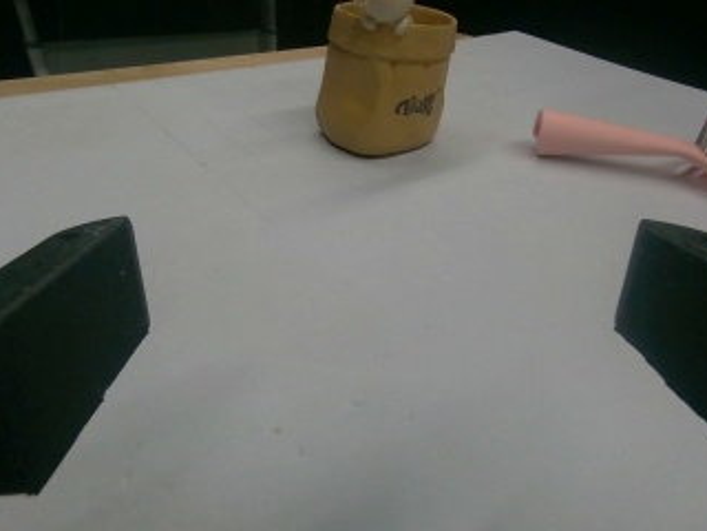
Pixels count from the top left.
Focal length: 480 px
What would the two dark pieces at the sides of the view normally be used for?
Gripping and picking up objects
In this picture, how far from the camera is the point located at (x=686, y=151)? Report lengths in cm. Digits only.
30.1
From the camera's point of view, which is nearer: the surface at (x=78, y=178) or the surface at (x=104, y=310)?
surface at (x=104, y=310)
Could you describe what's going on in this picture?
Two dark gripper fingers reach in from the left and right over a mostly empty, pale surface. Toward the back stands a yellowish-brown, sack-shaped container with dark lettering and a small whitish figure at its rim. To the right lies a pink object with a tapered handle, partly cut off by the edge of the photo.
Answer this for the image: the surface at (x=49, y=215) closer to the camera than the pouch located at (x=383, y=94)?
yes
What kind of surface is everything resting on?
A flat, whitish tabletop
